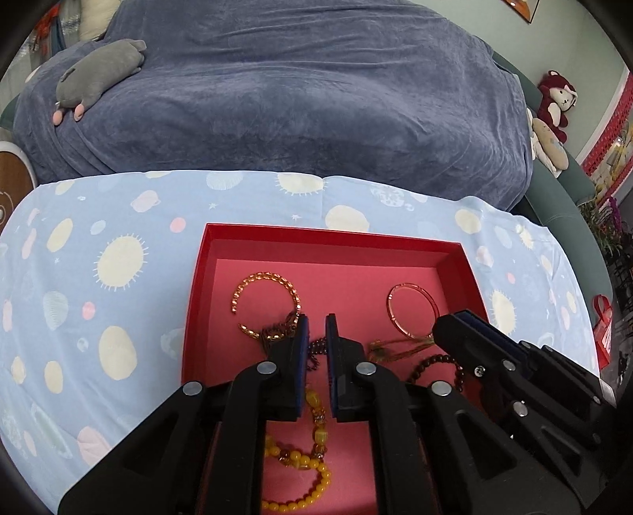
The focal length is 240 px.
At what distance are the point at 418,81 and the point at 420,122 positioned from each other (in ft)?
1.043

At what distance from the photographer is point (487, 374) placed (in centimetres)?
7.5

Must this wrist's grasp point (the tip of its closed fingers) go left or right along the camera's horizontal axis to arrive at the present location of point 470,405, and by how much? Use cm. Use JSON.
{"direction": "right", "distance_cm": 4.7}

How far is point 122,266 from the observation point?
18.5cm

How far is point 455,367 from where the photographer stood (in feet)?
0.638

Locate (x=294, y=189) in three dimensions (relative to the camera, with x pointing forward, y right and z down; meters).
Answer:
(0.282, -0.027, -0.082)

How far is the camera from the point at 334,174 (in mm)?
723

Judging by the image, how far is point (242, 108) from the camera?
21.13 inches

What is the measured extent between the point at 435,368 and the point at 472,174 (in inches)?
32.84

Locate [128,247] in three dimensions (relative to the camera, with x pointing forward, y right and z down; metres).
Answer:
(0.196, -0.195, -0.010)

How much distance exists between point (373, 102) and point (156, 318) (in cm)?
75.1

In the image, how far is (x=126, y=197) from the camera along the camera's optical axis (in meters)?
0.228

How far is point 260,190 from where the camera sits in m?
0.270

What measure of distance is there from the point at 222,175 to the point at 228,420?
28.0cm

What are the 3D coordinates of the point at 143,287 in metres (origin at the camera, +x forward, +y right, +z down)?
(0.181, -0.159, 0.027)

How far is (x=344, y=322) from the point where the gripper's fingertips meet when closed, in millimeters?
79

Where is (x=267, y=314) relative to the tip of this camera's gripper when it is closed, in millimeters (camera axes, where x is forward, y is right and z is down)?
(62, -41, 12)

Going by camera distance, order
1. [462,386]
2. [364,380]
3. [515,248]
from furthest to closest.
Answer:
[515,248] → [462,386] → [364,380]

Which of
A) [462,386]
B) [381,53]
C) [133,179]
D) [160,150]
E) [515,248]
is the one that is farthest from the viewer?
[381,53]

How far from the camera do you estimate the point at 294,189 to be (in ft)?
0.924

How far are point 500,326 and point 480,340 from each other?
211 mm

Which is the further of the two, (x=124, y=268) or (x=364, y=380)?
(x=124, y=268)

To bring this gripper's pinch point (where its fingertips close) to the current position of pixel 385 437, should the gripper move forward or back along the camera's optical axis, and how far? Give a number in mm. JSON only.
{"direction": "back", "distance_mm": 83}

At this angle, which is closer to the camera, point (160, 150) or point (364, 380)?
point (364, 380)

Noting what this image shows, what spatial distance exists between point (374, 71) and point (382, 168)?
443 mm

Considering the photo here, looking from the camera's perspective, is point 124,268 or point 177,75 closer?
point 124,268

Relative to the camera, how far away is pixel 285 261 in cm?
22.0
